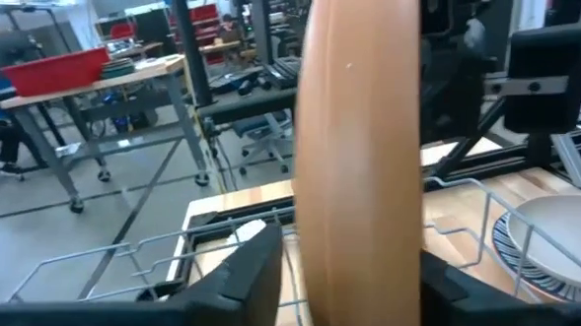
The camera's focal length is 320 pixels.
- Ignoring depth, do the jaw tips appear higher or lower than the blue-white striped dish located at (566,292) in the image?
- In the image, the jaw tips appear higher than the blue-white striped dish located at (566,292).
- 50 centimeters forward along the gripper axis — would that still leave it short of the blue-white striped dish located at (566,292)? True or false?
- false
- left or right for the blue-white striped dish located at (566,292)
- From what I can see, right.
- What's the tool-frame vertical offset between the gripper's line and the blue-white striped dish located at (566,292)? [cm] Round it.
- Estimate: 19 centimeters down.
